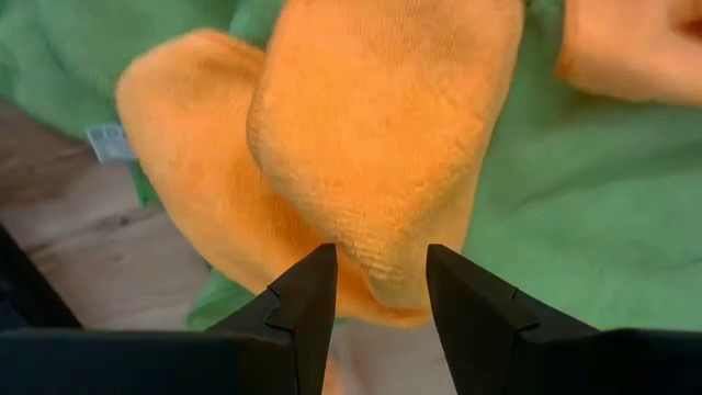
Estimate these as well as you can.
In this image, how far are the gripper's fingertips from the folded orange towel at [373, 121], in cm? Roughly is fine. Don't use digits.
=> five centimetres
